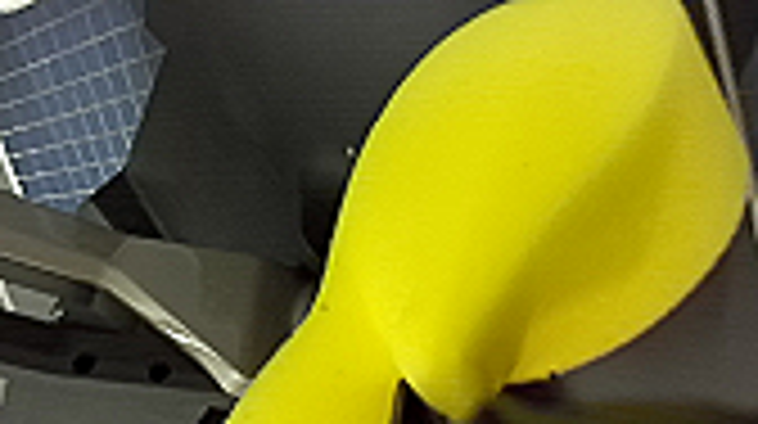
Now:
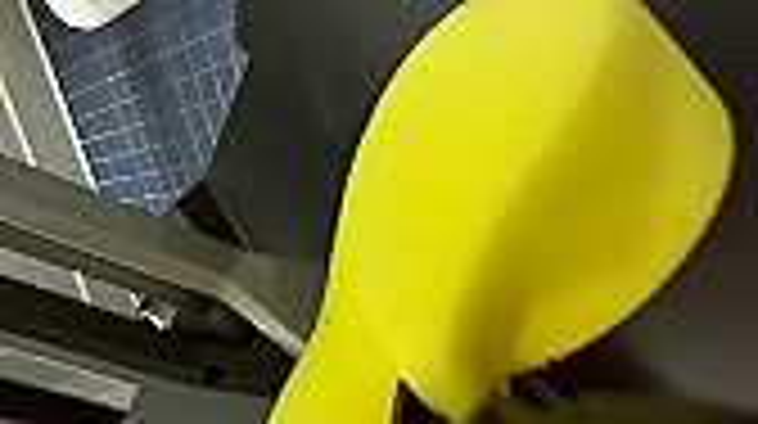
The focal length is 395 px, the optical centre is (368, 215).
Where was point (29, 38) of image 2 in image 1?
out of view
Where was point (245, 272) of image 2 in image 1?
[130, 258]
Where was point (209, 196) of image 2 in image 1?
[129, 189]
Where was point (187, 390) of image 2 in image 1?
[58, 381]
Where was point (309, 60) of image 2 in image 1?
[218, 49]
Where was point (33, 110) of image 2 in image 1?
out of view
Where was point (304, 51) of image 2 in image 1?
[213, 39]
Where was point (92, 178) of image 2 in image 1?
[13, 174]
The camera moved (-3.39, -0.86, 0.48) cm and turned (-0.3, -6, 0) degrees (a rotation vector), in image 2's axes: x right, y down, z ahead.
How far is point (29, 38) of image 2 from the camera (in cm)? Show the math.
Match in image 1: out of view, so can't triangulate
Estimated depth ≈ 91.4 cm
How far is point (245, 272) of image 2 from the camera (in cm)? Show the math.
Match in image 1: (130, 258)
Lens distortion: small
With the camera's turn undone = (130, 258) rotated by (0.3, 6, 0) degrees = (183, 254)
Disparity in x = 183 − 245 = -62 px
Pixels from centre = 183 − 368 = -185 px
Depth = (focal length × move right − pixels from centre × move ahead) / disparity = (395 × (-3.39) − (-185) × 0.48) / (-62) = (-1339.05 − (-88.8)) / (-62) = -1250.25 / (-62) = 20.2 cm
